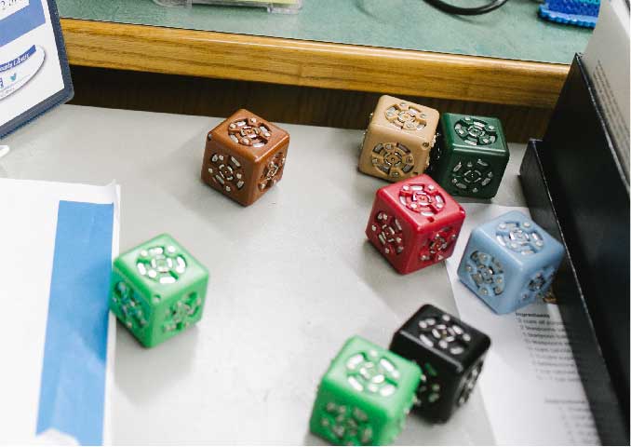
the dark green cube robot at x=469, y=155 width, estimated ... 4.8 cm
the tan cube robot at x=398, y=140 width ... 4.3 cm
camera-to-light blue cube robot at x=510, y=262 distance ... 72.2 cm
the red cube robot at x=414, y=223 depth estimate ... 73.0 cm
